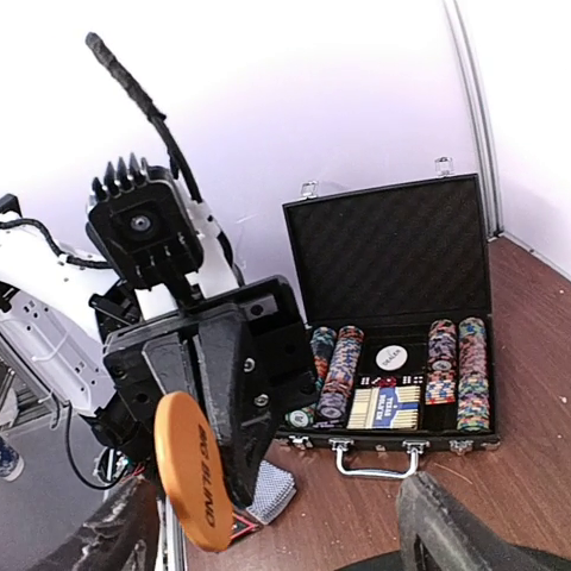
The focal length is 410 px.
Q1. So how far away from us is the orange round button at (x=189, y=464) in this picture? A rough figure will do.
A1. 0.10 m

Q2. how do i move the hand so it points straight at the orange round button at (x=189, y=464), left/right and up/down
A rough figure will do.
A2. left by 0.02 m, then up by 0.00 m

